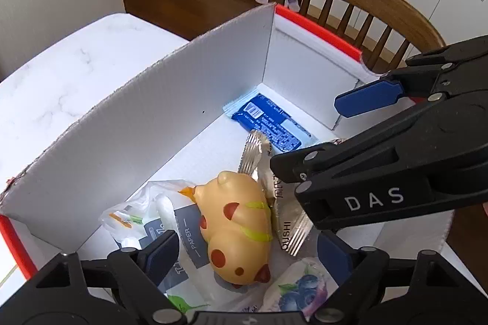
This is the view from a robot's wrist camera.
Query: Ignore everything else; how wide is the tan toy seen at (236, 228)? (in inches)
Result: 1.8 in
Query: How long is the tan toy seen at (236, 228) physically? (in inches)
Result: 2.9 in
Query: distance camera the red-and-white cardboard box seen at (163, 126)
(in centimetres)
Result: 21.6 cm
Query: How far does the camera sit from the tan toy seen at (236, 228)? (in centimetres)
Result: 16.6 cm
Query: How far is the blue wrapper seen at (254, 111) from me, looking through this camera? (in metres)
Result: 0.274 m
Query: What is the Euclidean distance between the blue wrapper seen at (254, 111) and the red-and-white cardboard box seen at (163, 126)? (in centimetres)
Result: 9.7 cm
